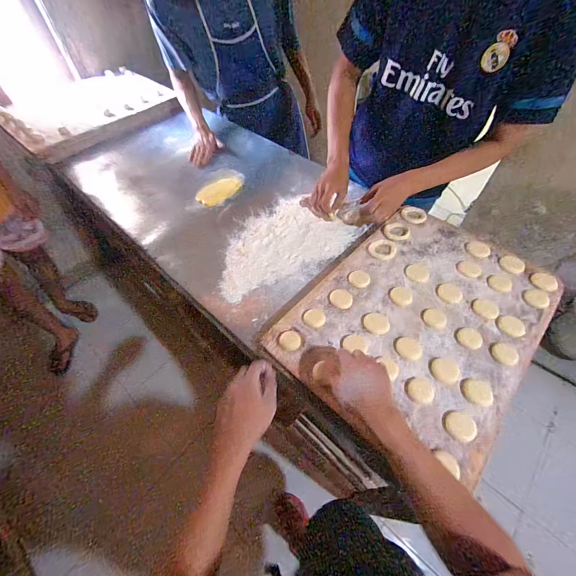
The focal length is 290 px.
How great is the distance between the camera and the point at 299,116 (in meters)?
1.30

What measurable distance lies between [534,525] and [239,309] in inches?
85.03

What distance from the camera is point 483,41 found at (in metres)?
0.61

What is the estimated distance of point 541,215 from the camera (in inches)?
62.10

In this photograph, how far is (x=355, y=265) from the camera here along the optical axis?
733 mm

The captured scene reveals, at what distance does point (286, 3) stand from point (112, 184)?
0.92m

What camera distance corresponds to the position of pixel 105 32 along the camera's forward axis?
1358mm

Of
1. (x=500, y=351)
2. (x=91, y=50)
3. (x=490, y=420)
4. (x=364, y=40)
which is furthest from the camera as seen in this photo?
(x=91, y=50)

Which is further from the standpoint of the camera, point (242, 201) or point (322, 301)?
point (242, 201)

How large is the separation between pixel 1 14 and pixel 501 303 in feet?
6.93

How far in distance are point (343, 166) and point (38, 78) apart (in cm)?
157.1

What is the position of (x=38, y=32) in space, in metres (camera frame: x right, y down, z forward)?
(-1.096, -1.123, 1.259)

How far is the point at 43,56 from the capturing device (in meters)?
1.32

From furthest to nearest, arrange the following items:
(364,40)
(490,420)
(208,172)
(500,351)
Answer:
(208,172), (364,40), (500,351), (490,420)

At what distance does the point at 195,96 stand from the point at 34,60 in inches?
34.45

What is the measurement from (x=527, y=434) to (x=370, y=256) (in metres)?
1.76

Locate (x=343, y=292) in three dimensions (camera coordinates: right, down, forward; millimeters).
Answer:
(126, 8, 671)

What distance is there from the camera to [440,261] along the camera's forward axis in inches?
29.28

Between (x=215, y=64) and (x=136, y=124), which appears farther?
(x=136, y=124)

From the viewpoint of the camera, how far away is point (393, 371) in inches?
22.64

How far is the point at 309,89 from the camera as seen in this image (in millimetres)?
1233

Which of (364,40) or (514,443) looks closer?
(364,40)

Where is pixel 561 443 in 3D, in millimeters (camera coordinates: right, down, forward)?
(1499, 851, 1644)
